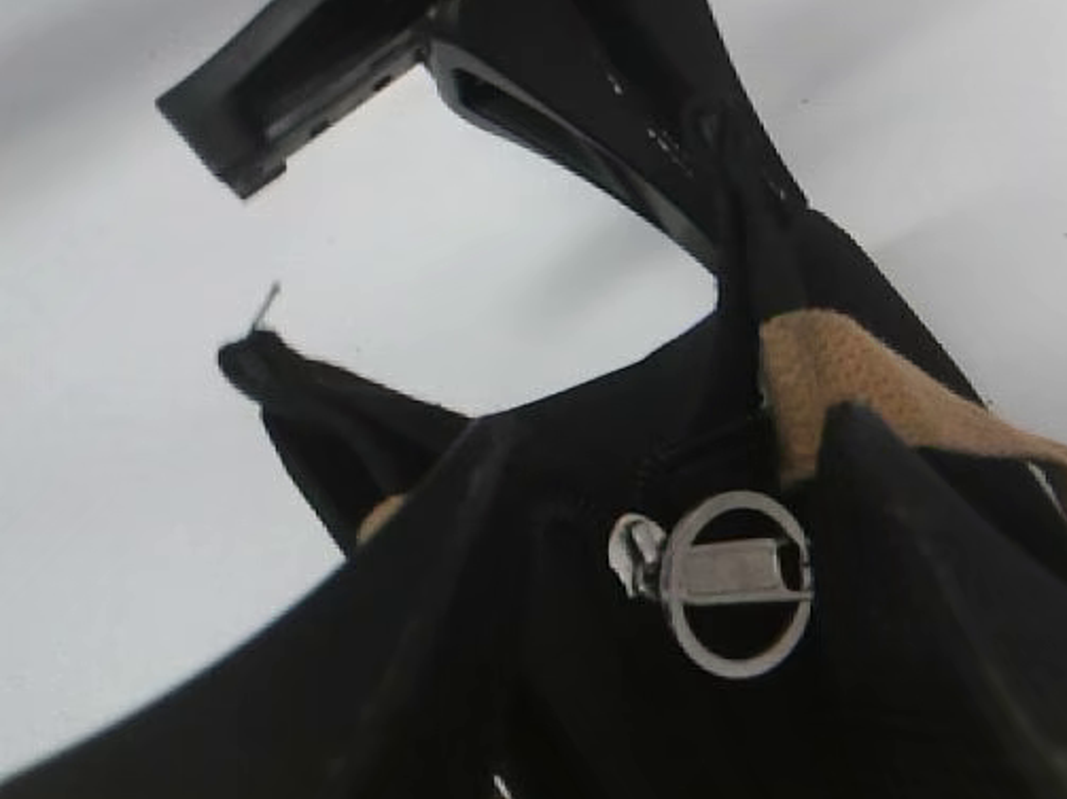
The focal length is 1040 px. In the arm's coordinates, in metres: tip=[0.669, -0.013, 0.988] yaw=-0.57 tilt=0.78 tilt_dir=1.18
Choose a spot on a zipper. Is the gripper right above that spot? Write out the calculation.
Zipper: at (722, 575)
Spot straight below the gripper: (701, 521)
Offset right in the picture ≈ 0.003 m
Offset up in the picture ≈ -0.006 m
Picture right, in the arm's axes = (cos(yaw), sin(yaw)) = (cos(-0.57), sin(-0.57)) = (0.842, -0.540)
Picture up, in the arm's axes = (-sin(yaw), cos(yaw)) = (0.540, 0.842)
Move = offset right × picture right + offset up × picture up = 0.003 × (0.842, -0.540) + (-0.006) × (0.540, 0.842) = (-0.001, -0.007) m
Target = tip + move = (0.669, -0.013) + (-0.001, -0.007) = (0.668, -0.020) m
Length of the move = √((-0.001)² + (-0.007)²) = 0.007 m
Lined up (within 0.02 m)? 0.007 < 0.02, so yes
